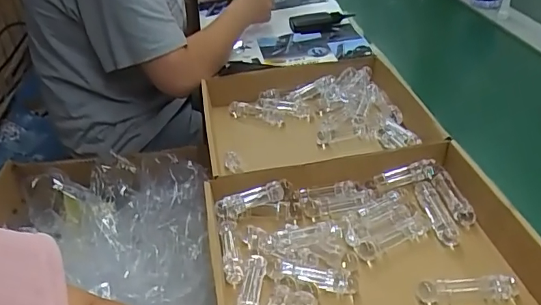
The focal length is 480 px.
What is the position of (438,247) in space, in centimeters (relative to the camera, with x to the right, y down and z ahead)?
(18.5, 10.5, 53.0)

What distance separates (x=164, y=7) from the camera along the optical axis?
83.2 cm

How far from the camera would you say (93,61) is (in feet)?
3.04

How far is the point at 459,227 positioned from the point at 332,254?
15.2 cm

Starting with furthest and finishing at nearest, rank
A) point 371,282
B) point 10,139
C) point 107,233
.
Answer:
point 10,139
point 107,233
point 371,282

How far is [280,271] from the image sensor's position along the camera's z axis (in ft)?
1.63

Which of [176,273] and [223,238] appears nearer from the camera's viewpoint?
[223,238]

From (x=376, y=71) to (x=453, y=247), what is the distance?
35.2cm

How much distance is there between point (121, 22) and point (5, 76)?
1595 mm

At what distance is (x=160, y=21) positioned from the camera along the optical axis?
0.82 m

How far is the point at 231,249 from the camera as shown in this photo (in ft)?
1.82

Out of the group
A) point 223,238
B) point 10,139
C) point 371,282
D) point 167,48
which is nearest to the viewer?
point 371,282

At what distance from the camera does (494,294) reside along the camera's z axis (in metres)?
0.47

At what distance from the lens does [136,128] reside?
1017 millimetres

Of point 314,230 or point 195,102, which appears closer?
point 314,230

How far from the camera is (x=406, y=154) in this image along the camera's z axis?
0.60m

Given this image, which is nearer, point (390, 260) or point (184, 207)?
point (390, 260)

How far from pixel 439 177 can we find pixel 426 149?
0.128 feet

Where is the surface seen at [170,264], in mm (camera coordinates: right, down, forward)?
(-151, 169, 725)

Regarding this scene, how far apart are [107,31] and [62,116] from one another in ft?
0.89

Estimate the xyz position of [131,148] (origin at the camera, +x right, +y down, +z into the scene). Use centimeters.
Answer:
(-29.7, -0.8, 102.6)

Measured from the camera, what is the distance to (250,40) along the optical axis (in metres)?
1.06

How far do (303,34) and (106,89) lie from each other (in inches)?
17.51
